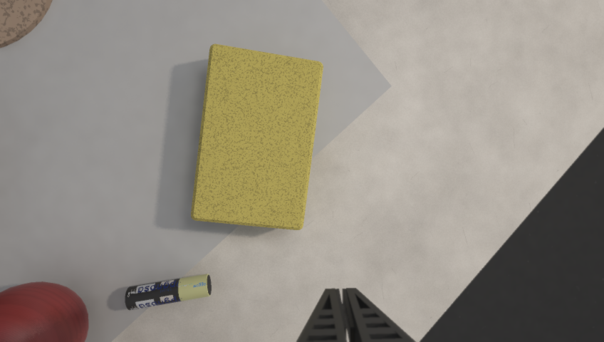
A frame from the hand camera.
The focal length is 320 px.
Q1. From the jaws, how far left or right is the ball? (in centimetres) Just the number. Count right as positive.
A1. -14.6

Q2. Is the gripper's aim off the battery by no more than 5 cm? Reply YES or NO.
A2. NO

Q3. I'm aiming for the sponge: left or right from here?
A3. left

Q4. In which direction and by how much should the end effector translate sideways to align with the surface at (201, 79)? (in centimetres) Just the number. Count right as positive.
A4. -7.9

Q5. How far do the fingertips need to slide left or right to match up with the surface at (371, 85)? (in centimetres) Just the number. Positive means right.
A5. 3.6

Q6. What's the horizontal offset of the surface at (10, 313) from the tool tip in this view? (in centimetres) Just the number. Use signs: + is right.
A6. -15.8

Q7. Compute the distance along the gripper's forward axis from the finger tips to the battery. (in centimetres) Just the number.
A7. 8.7

